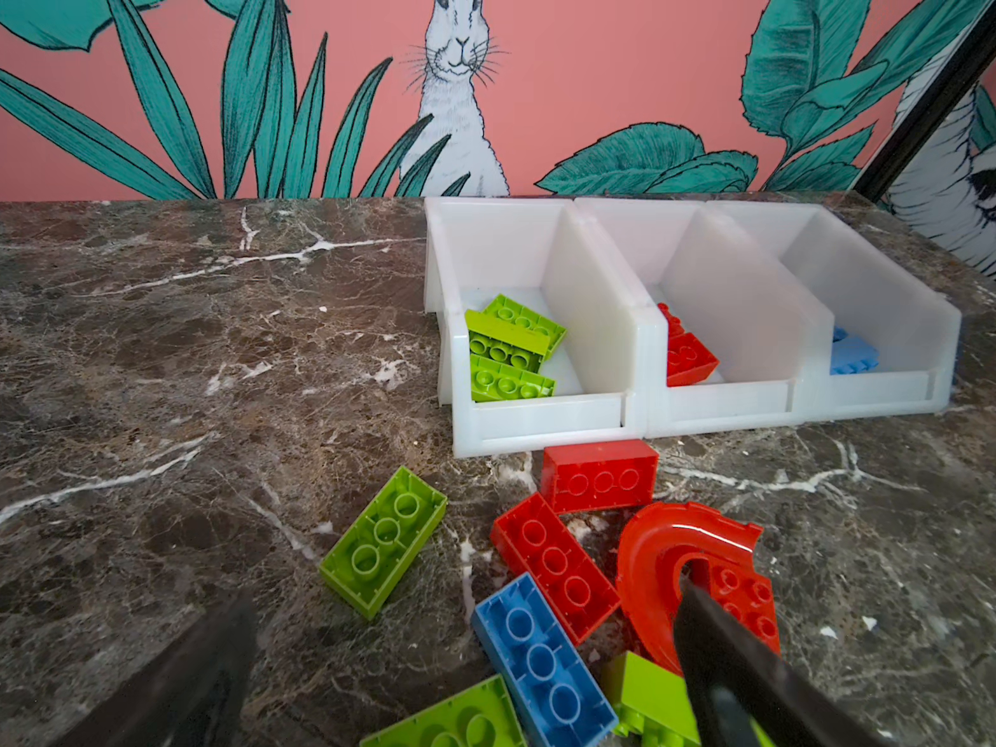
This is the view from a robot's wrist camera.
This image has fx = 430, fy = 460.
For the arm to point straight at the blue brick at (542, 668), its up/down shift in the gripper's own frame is 110 millimetres down.
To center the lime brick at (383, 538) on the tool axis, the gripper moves 38 millimetres left and 89 millimetres down.
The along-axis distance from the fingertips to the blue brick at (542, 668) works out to 53 millimetres.
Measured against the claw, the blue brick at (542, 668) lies right.
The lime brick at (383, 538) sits 226 millimetres from the camera.
